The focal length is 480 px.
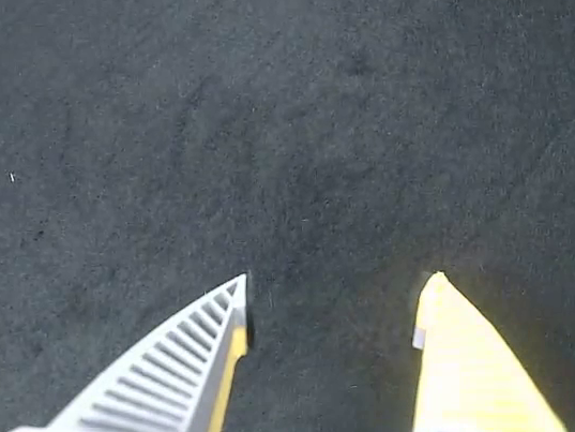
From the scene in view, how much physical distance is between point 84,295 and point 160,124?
0.326ft

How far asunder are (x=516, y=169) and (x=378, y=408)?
0.158 metres

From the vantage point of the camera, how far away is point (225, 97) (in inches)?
10.96

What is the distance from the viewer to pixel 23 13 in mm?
278

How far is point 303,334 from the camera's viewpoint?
24.8 cm

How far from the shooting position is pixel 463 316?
115mm

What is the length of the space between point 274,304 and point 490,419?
0.567 feet

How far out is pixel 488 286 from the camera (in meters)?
0.265

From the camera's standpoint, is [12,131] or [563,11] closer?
[12,131]

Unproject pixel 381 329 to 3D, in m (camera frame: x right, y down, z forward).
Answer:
(0.049, 0.059, 0.253)

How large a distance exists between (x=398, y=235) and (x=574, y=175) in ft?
0.378

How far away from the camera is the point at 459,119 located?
11.40 inches

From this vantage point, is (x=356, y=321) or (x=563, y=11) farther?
(x=563, y=11)

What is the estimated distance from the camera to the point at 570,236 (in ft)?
0.910

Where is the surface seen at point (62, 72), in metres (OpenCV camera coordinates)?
(-0.125, -0.080, 0.271)

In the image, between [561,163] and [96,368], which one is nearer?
[96,368]

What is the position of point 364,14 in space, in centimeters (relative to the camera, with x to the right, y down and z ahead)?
(4.8, -12.5, 30.2)

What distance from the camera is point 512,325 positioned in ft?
0.856

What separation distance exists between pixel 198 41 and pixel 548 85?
21.5 cm

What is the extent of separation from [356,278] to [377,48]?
14.1 cm

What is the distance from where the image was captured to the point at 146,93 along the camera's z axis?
0.898 ft
